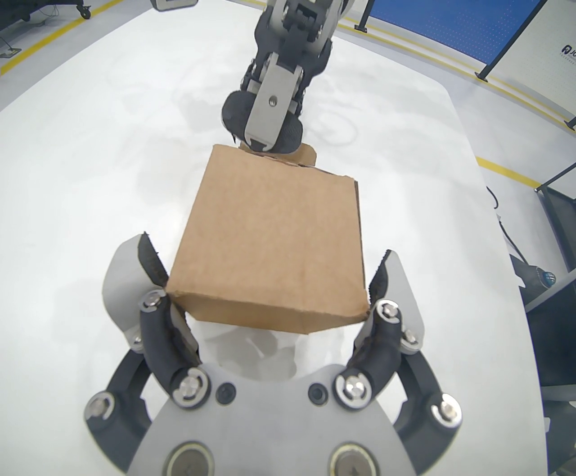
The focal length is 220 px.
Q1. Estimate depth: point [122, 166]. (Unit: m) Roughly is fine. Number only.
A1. 0.18

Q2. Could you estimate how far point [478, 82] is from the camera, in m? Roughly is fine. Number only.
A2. 2.08

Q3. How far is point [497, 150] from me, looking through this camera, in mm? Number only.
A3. 1484

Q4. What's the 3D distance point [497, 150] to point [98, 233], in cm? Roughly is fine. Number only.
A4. 233

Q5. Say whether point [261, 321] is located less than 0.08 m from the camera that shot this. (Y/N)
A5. N

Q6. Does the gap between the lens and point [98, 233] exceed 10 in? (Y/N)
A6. N

